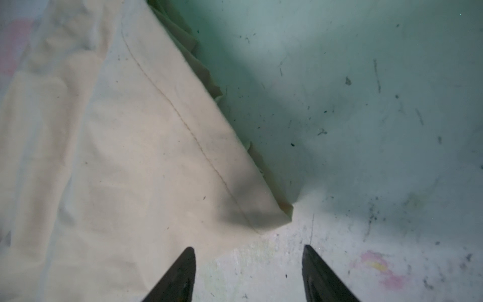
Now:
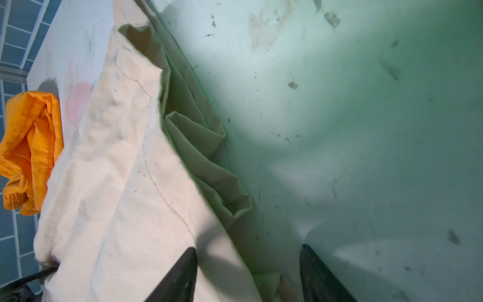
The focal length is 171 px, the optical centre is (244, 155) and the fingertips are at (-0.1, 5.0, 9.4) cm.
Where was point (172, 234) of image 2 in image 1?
[158, 120]
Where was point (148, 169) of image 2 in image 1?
[130, 51]
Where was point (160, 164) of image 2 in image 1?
[145, 40]
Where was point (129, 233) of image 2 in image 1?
[110, 130]
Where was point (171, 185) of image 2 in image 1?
[157, 60]
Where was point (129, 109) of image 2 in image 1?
[100, 17]
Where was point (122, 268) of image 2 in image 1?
[103, 174]
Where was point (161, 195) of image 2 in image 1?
[145, 75]
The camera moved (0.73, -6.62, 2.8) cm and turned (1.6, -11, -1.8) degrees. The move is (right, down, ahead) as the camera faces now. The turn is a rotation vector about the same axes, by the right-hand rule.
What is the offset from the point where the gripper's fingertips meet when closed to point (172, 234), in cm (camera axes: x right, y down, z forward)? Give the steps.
In image 1: (158, 120)
Lens distortion: small
Without the rotation = (158, 120) rotated by (-1.6, 11, 1.8) degrees = (197, 125)
Shift in y = 125 - 234 = -109 px
Pixels from centre = 125 - 155 = -30 px
Depth = (focal length * move down - pixels from centre * move ahead) / shift = (171 * (-6.62) - (-30) * 2.8) / (-109) = (-1132.02 - (-84)) / (-109) = -1048.02 / (-109) = 9.6 cm
Right of the camera ≈ -4.1 cm
Down from the camera ≈ 4.2 cm
From the fingertips = (right, down, depth) - fingertips = (-4.1, 4.2, 9.6) - (-0.1, 5.0, 9.4) = (-4.0, -0.8, 0.2) cm
If I closed now, would that point be between the fingertips? maybe
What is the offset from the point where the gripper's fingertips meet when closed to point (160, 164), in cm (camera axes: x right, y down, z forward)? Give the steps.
In image 1: (145, 40)
Lens distortion: small, but non-square pixels can throw off triangulation
Depth ≈ 9.3 cm
Right of the camera = (x - centre x) * depth / focal length = (160 - 244) * 9.3 / 171 = -4.6 cm
Down from the camera = (y - centre y) * depth / focal length = (164 - 155) * 9.3 / 171 = 0.5 cm
From the fingertips = (right, down, depth) - fingertips = (-4.6, 0.5, 9.3) - (-0.1, 5.0, 9.4) = (-4.5, -4.5, -0.1) cm
If I closed now, would that point be between the fingertips? no
